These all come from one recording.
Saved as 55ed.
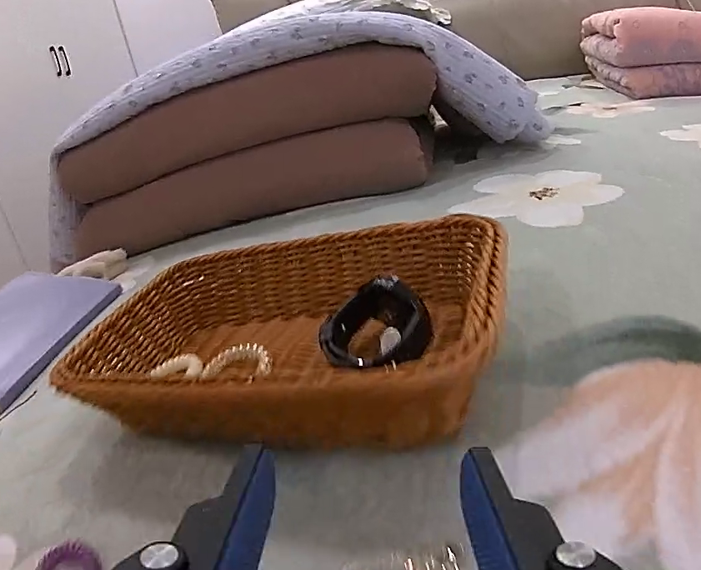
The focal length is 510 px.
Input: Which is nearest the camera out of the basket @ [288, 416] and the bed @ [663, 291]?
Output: The basket
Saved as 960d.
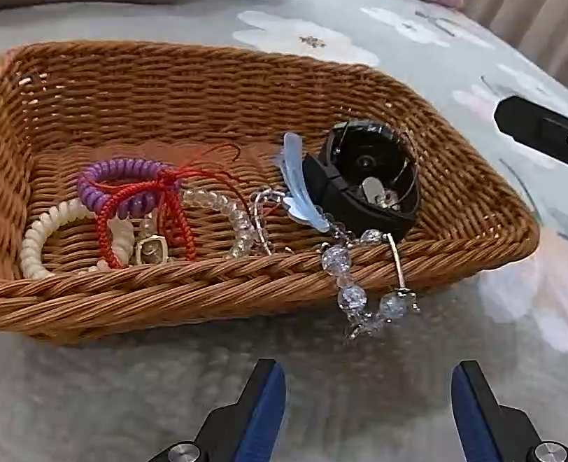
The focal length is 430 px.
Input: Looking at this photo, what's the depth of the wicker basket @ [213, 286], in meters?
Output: 0.127 m
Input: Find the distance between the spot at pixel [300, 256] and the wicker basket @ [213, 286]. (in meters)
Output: 0.033 m
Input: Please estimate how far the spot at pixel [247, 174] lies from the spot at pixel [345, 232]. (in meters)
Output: 0.066 m
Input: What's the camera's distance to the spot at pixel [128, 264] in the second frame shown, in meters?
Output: 0.176 m
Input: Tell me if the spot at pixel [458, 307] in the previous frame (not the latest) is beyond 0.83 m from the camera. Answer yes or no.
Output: No
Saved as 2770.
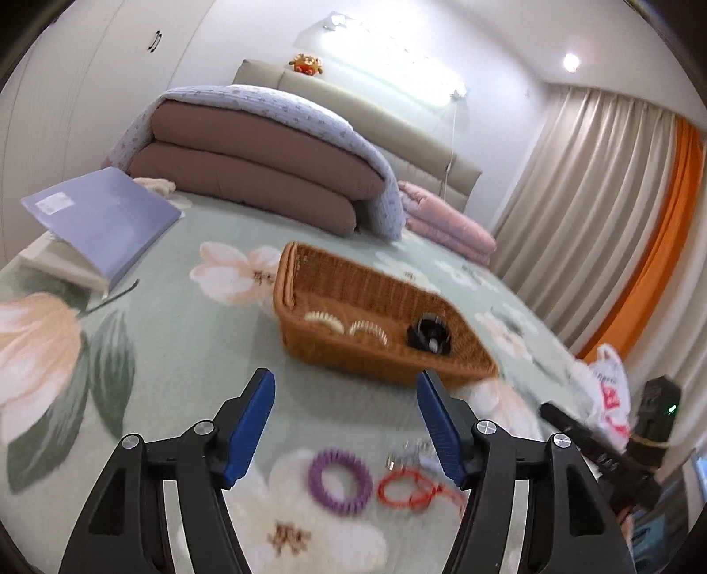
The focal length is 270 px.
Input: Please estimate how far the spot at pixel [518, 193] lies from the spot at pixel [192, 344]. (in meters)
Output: 2.594 m
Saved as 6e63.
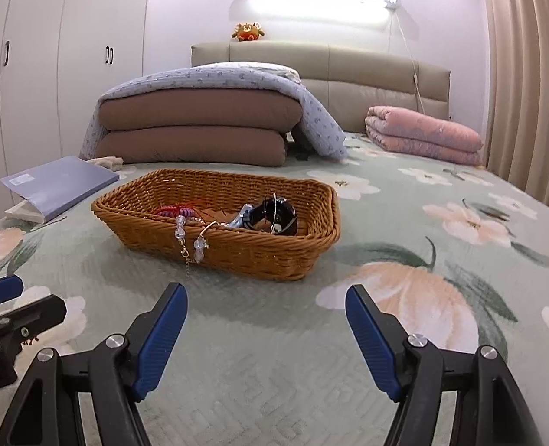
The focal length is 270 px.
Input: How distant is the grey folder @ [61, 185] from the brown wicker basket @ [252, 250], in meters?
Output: 0.479 m
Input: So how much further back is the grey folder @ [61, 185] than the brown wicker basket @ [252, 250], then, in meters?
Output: 0.183 m
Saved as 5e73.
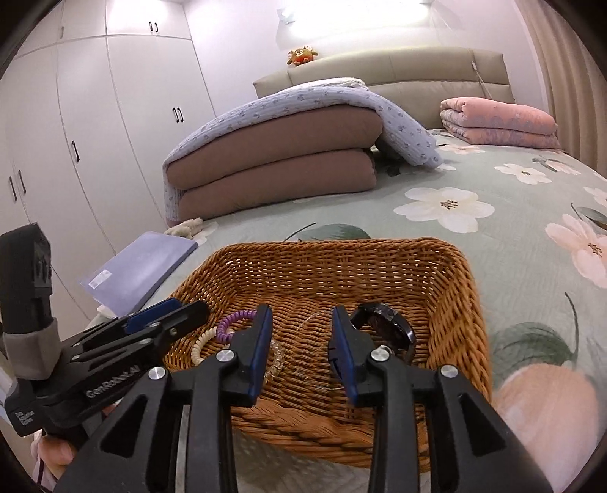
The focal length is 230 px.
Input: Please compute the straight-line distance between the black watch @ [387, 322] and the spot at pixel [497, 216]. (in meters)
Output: 0.327 m
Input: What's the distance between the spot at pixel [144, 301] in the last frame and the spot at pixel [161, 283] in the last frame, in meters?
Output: 0.054 m
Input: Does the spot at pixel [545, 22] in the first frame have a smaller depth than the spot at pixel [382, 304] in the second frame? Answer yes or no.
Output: No
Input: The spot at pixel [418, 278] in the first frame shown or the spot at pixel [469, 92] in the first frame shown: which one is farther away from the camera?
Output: The spot at pixel [469, 92] in the first frame shown
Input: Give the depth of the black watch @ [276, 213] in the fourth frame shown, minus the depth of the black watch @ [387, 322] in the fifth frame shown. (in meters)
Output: 0.175 m
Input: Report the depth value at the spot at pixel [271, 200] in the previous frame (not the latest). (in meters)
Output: 0.325 m
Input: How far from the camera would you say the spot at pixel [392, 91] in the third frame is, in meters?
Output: 1.497 m
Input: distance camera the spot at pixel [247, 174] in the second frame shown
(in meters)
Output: 0.249 m
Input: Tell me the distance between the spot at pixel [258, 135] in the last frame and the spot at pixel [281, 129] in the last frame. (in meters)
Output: 0.060 m
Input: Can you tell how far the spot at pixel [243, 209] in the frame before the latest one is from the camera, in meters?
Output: 0.342 m
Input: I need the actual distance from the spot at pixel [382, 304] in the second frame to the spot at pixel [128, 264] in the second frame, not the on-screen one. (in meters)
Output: 0.106 m
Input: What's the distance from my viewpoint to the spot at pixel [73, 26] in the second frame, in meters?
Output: 0.398 m
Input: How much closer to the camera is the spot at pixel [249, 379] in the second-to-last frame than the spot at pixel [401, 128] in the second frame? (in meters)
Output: 0.133 m
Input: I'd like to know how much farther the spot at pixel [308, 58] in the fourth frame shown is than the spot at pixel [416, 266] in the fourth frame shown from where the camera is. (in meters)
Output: 1.208 m
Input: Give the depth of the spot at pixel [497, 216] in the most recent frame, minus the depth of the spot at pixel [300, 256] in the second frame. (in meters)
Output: 0.147 m
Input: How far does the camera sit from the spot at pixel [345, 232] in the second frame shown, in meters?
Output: 0.229 m
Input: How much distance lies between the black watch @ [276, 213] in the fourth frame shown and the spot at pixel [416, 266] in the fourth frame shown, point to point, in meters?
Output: 0.191 m
